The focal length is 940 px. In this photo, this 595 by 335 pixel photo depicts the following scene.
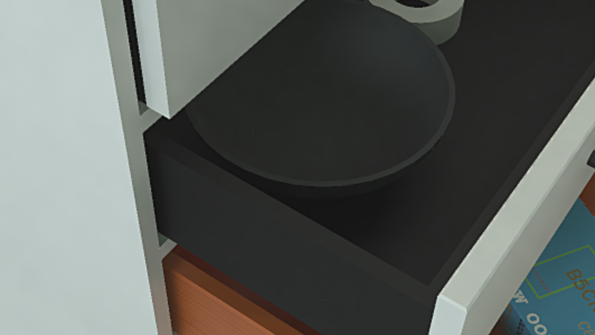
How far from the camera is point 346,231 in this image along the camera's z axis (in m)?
0.450

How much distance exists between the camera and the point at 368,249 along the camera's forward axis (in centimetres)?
44.4

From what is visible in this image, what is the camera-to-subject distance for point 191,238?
1.425 ft

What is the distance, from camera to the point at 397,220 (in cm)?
45.5

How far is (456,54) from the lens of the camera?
0.535 m

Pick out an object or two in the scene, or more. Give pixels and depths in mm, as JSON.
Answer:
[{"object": "bowl", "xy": [328, 102], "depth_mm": 501}, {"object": "box", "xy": [579, 304], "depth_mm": 496}]

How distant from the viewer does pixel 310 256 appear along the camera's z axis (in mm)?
380

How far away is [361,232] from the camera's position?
45.0 cm

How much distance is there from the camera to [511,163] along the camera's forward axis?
481 mm
